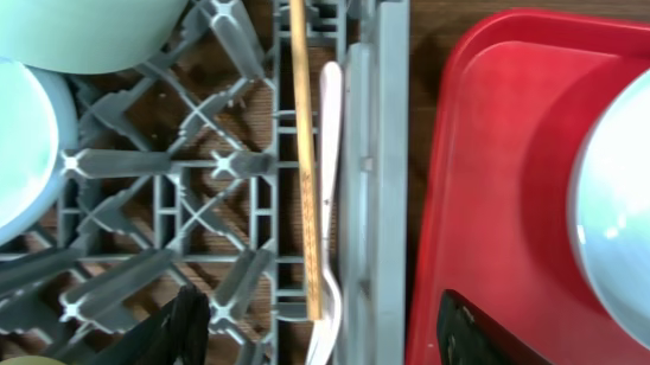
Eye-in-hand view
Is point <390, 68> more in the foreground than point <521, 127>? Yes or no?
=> Yes
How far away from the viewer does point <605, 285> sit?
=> Around 22.9 cm
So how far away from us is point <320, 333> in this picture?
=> Around 20.7 cm
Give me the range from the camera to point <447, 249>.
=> Around 23.1 cm
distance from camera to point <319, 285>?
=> Around 17.9 cm
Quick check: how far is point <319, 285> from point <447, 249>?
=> Around 9.2 cm
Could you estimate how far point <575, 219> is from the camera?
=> Around 21.7 cm
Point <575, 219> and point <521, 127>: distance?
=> Around 6.1 cm
